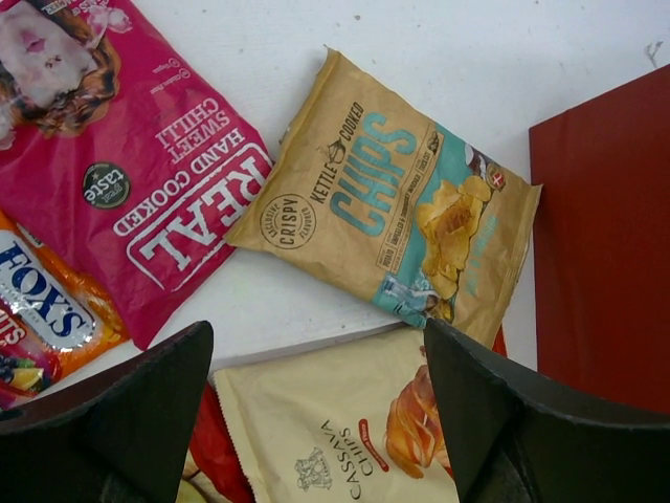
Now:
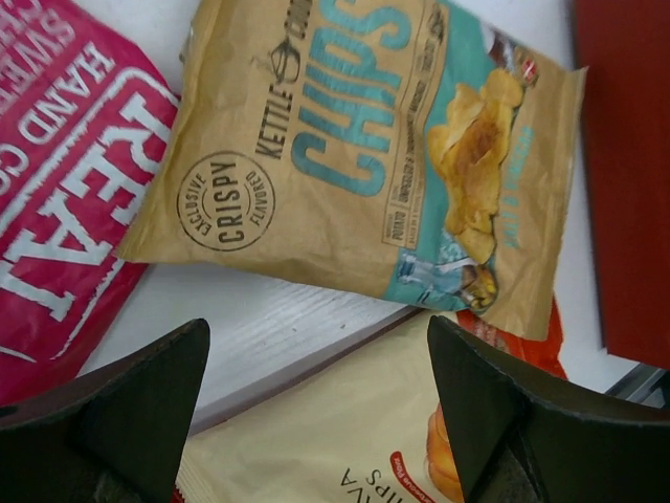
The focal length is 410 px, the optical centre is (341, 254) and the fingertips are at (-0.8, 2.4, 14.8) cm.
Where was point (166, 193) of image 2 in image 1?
[256, 211]
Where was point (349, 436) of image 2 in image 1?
[333, 397]
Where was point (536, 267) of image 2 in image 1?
[488, 314]
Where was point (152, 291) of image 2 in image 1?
[228, 271]
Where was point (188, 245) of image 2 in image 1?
[262, 241]
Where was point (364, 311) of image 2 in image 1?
[360, 320]
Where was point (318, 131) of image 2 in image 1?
[348, 192]
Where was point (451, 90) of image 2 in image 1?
[437, 183]
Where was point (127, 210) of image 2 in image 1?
[230, 218]
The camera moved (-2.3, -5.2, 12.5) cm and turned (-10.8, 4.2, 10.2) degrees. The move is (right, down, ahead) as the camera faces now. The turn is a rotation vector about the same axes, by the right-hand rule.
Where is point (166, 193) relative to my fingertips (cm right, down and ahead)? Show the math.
In image 1: (256, 211)
Lens distortion: small
Corrected for the turn = (256, 211) rotated by (10.8, -4.2, -10.2) degrees = (207, 149)
Shift in y = 149 - 193 = -44 px
Pixels from centre = 149 - 254 = -105 px
Depth = (focal length × move down - pixels from centre × move ahead) / shift = (410 × (-5.2) - (-105) × 12.5) / (-44) = (-2132 - (-1312.5)) / (-44) = -819.5 / (-44) = 18.6 cm
Right of the camera = (x - centre x) × depth / focal length = (166 - 341) × 18.6 / 410 = -7.9 cm
Down from the camera = (y - centre y) × depth / focal length = (193 - 254) × 18.6 / 410 = -2.8 cm
From the fingertips = (right, down, depth) - fingertips = (-7.9, -2.8, 18.6) - (-0.8, 2.4, 14.8) = (-7.1, -5.2, 3.8) cm
Would closing now pinch that exact spot? no
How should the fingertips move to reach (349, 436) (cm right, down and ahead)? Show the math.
In image 1: (333, 397)
Lens distortion: small
Corrected for the turn = (333, 397) rotated by (10.8, -4.2, -10.2) degrees = (322, 317)
Shift in y = 317 - 436 = -119 px
Pixels from centre = 317 - 254 = 63 px
Depth = (focal length × move down - pixels from centre × move ahead) / shift = (410 × (-5.2) - 63 × 12.5) / (-119) = (-2132 - 787.5) / (-119) = -2919.5 / (-119) = 24.5 cm
Right of the camera = (x - centre x) × depth / focal length = (349 - 341) × 24.5 / 410 = 0.5 cm
Down from the camera = (y - centre y) × depth / focal length = (436 - 254) × 24.5 / 410 = 10.9 cm
From the fingertips = (right, down, depth) - fingertips = (0.5, 10.9, 24.5) - (-0.8, 2.4, 14.8) = (1.3, 8.5, 9.7) cm
Would closing now pinch that exact spot? no
